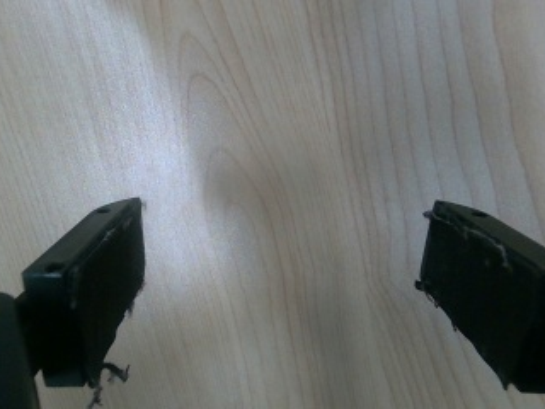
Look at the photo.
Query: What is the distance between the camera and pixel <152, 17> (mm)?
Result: 136mm
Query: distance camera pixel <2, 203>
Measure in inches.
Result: 5.7in
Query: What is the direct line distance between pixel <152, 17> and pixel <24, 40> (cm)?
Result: 5.1cm
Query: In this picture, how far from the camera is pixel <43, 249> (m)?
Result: 0.149m
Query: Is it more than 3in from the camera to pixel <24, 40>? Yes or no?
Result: yes
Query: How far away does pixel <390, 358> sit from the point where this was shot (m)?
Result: 0.161m
